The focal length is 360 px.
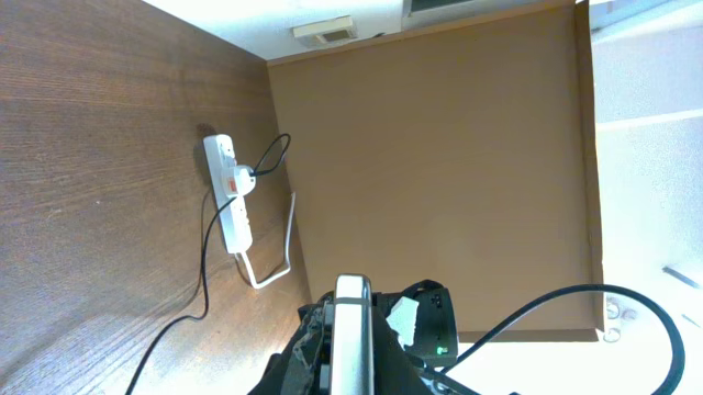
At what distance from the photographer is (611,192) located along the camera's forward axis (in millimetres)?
2360

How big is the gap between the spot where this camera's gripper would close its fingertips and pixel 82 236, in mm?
365

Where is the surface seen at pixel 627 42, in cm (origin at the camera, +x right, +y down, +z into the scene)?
(151.0, -85.6, 193.2)

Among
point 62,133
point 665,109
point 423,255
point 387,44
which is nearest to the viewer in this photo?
point 62,133

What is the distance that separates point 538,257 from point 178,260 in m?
0.85

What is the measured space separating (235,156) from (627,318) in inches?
118.72

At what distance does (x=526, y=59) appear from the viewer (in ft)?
2.82

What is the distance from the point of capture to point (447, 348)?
280 millimetres

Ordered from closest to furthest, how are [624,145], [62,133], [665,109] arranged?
[62,133], [665,109], [624,145]

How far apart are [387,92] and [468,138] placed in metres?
0.24

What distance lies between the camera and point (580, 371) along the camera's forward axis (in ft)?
8.70

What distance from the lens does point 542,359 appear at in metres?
2.68

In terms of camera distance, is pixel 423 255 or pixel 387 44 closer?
pixel 387 44

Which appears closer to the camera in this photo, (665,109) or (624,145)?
(665,109)

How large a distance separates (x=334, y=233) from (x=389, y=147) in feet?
0.94

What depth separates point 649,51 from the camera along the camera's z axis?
192.7cm

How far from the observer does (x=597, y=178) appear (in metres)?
0.85

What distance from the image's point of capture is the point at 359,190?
3.217ft

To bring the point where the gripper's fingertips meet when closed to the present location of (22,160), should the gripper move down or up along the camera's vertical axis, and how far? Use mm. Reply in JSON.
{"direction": "up", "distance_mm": 66}

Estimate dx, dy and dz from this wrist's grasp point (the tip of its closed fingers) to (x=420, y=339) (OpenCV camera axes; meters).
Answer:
(0.054, 0.078, 0.185)

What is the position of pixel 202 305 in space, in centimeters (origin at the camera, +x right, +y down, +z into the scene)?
(-22.3, 16.0, 52.9)

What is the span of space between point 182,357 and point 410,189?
66.0 cm

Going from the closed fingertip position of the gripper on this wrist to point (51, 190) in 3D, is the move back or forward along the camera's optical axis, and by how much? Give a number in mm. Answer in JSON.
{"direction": "forward", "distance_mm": 226}

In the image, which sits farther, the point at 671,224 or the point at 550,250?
the point at 671,224

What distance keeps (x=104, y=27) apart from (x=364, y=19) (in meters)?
0.48

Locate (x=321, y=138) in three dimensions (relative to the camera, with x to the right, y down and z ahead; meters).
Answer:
(-0.084, -0.162, 0.975)

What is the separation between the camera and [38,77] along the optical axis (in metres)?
0.33
